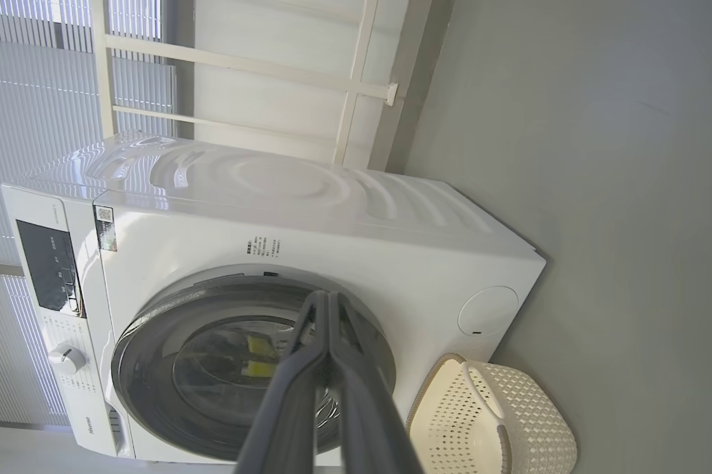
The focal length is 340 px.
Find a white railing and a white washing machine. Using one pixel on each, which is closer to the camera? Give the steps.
White railing: pixel (349, 84), depth ≈ 106.8 cm
White washing machine: pixel (185, 235), depth ≈ 45.4 cm
Depths: 45.4 < 106.8
Closer: white washing machine
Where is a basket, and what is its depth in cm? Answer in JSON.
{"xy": [524, 455], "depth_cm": 40.9}
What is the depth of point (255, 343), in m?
0.559
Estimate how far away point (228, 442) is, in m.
0.651
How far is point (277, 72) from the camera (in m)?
1.033
